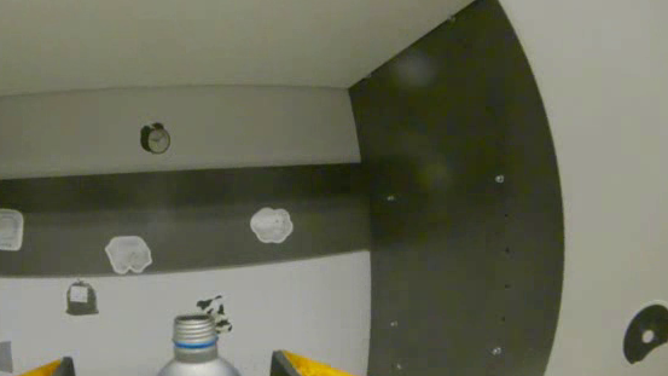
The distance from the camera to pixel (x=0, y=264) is 26 cm.
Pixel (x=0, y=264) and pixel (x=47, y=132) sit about 16 cm from each other.
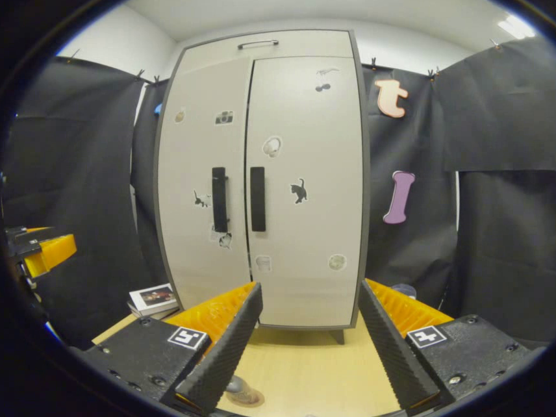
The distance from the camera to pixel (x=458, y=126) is 68 cm.
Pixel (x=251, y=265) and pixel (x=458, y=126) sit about 119 cm from each other.
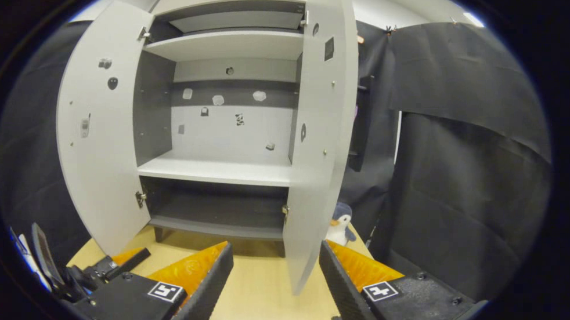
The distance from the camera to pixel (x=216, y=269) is 9 cm.
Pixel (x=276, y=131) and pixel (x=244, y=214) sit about 40 cm from each other.
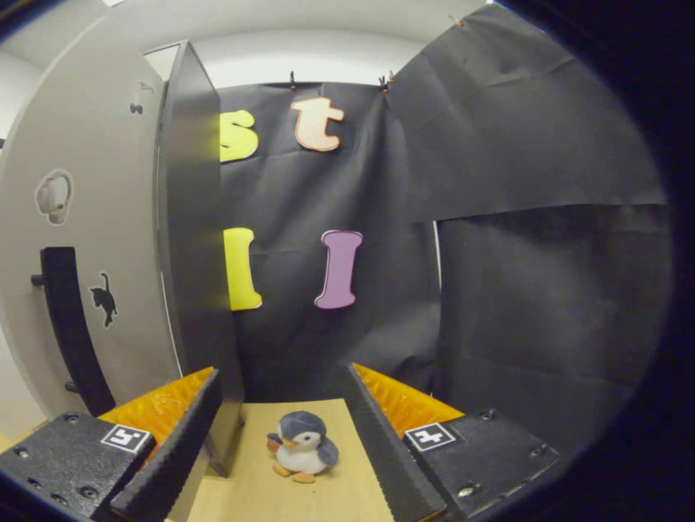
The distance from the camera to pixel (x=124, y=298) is 21 cm.
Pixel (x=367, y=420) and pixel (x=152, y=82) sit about 51 cm from each other.
